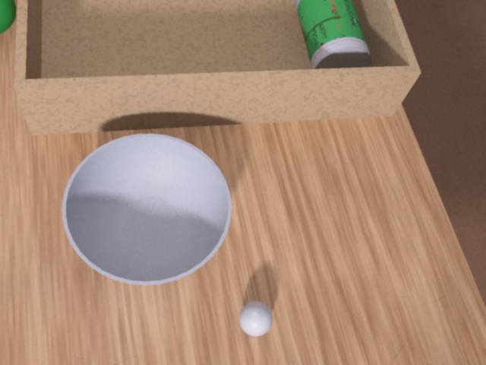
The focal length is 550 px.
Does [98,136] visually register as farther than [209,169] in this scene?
Yes

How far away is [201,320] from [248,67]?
28.4 centimetres

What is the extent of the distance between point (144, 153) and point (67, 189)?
81mm

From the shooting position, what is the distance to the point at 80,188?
1.575 feet

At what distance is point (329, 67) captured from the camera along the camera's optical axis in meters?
0.581

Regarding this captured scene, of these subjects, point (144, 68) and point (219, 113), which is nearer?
point (219, 113)

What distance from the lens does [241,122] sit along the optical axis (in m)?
0.573

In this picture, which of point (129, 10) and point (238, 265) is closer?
point (238, 265)

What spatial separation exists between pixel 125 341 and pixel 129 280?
0.061m

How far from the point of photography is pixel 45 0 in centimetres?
61.4

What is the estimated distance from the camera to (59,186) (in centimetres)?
51.5

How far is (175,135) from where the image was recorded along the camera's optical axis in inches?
21.98

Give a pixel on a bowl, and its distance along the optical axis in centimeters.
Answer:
[146,209], 51.2 centimeters

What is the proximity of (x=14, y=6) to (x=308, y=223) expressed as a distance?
0.373 meters

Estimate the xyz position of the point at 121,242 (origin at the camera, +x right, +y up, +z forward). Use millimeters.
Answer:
(-109, -54, 493)

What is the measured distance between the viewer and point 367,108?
58.6 centimetres

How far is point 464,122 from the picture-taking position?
5.052 feet

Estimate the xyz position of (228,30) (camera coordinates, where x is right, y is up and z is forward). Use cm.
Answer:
(-1.6, 17.5, 63.1)
